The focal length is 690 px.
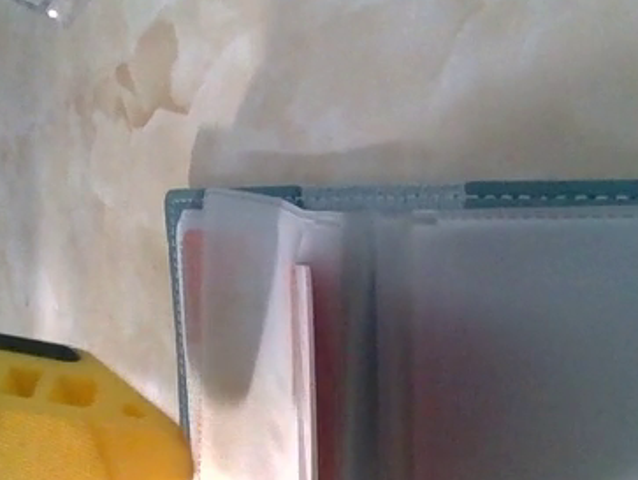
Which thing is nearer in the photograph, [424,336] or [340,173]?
[424,336]

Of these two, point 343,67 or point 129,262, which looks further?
point 129,262

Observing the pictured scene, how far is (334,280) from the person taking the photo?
12.5 centimetres

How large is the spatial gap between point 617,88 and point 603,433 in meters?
0.05

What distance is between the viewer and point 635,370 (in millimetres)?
87

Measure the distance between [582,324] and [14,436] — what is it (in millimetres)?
118

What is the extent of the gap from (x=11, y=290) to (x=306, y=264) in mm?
246

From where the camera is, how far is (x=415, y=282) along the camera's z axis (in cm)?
11.5

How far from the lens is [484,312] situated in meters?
0.10

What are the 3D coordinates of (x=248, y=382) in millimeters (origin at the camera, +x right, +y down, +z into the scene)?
(-15, 30, 144)

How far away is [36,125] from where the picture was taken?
0.28 m

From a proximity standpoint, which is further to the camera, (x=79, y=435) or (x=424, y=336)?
(x=79, y=435)

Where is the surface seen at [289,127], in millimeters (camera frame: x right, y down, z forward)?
(-7, -24, 153)

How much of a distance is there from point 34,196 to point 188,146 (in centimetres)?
13.2

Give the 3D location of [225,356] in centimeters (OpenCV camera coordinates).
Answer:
(-2.0, 2.6, 15.0)

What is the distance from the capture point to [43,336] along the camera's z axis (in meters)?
0.30

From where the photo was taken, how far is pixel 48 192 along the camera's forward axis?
0.902 ft

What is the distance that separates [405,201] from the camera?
12.2 cm

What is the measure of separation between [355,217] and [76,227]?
0.16 metres

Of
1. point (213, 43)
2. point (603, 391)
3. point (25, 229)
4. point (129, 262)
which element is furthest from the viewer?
point (25, 229)

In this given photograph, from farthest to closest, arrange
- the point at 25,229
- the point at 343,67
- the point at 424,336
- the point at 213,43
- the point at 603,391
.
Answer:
the point at 25,229
the point at 213,43
the point at 343,67
the point at 424,336
the point at 603,391

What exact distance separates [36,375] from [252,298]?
0.06m

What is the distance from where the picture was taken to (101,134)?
23.0 centimetres
